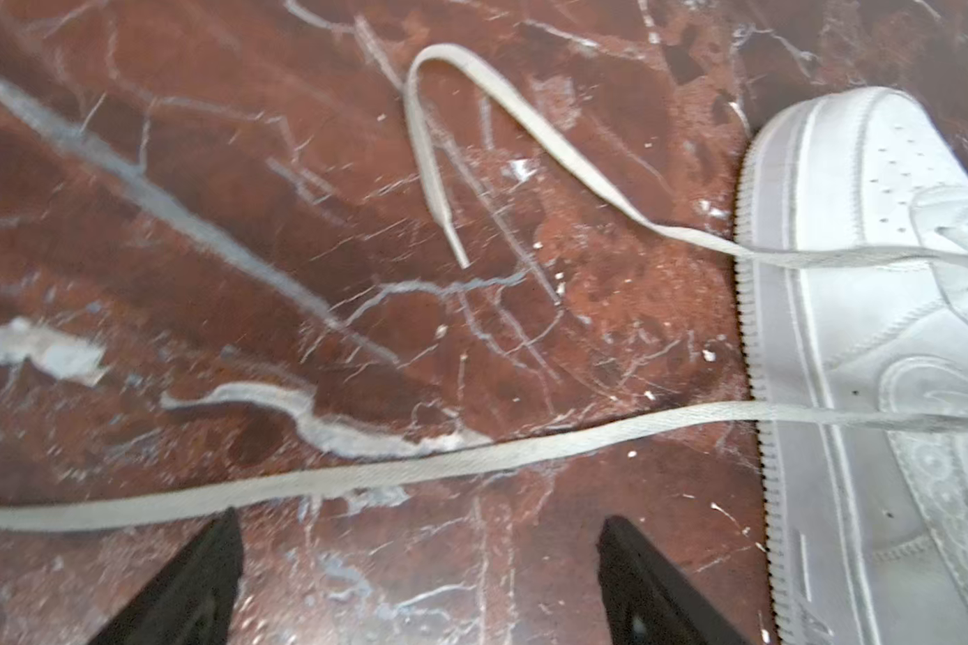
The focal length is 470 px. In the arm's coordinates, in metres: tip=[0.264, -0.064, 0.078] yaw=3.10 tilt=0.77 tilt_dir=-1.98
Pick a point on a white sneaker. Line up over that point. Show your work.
White sneaker: pixel (929, 535)
Where the gripper would land: (345, 491)
Gap right in the image ≈ 0.197 m
Gap up in the image ≈ -0.017 m
Image right, in the arm's axes = (cos(yaw), sin(yaw)) = (cos(3.10), sin(3.10)) = (-0.999, 0.042)
Image up, in the arm's axes = (-sin(yaw), cos(yaw)) = (-0.042, -0.999)
Move = gap right * image right + gap up * image up = 0.197 * (-0.999, 0.042) + (-0.017) * (-0.042, -0.999) = (-0.196, 0.025) m
New position = tip + move = (0.264, -0.064) + (-0.196, 0.025) = (0.068, -0.039) m
Distance to move = sqrt((-0.196)^2 + 0.025^2) = 0.198 m
Lined up before moving (within 0.02 m)? 0.198 >= 0.02, so no
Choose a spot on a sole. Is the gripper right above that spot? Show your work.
Sole: pixel (822, 605)
Where the gripper would land: (345, 491)
Gap right in the image ≈ 0.193 m
Gap up in the image ≈ -0.050 m
Image right, in the arm's axes = (cos(yaw), sin(yaw)) = (cos(3.10), sin(3.10)) = (-0.999, 0.042)
Image up, in the arm's axes = (-sin(yaw), cos(yaw)) = (-0.042, -0.999)
Move = gap right * image right + gap up * image up = 0.193 * (-0.999, 0.042) + (-0.050) * (-0.042, -0.999) = (-0.191, 0.058) m
New position = tip + move = (0.264, -0.064) + (-0.191, 0.058) = (0.073, -0.006) m
Distance to move = sqrt((-0.191)^2 + 0.058^2) = 0.200 m
Lined up (within 0.02 m)? 0.200 >= 0.02, so no
